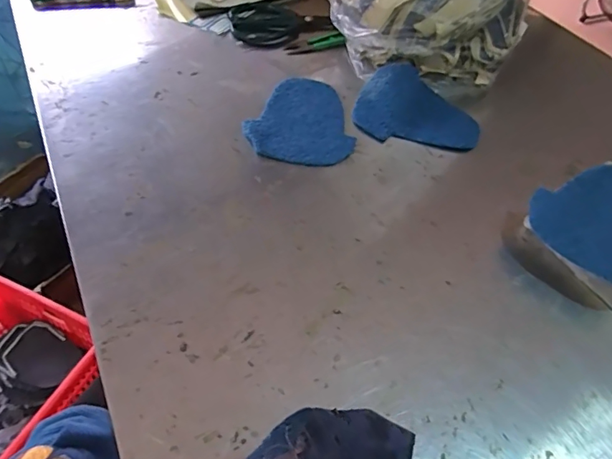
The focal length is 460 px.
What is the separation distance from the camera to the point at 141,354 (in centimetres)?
36.1

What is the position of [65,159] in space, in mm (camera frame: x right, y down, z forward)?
(-261, -76, 498)

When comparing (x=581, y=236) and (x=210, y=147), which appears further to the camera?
(x=210, y=147)

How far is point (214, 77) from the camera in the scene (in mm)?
620

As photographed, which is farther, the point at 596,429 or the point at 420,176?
the point at 420,176

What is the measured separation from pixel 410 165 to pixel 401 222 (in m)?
0.093

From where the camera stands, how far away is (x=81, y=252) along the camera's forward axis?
41.7 centimetres

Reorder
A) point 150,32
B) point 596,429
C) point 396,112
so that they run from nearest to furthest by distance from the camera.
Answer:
point 596,429
point 396,112
point 150,32

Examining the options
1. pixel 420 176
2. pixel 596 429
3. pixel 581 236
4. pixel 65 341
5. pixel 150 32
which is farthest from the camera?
pixel 65 341

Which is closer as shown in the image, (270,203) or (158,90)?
(270,203)

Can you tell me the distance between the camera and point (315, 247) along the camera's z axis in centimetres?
44.1

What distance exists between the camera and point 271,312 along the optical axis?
39.4 centimetres

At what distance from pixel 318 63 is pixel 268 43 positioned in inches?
3.46

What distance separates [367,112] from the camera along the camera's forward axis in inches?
22.72

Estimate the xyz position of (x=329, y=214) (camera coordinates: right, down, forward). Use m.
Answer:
(0.024, -0.015, 0.467)

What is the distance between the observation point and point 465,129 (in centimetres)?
56.4

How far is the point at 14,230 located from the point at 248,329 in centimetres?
108.6

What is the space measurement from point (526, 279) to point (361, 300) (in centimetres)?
17.2

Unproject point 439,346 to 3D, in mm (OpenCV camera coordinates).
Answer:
(111, 98, 384)

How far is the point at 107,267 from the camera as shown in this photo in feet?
1.343

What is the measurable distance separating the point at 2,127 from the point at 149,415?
4.991ft

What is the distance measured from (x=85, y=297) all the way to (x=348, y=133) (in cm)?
33.9

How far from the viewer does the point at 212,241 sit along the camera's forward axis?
0.438m
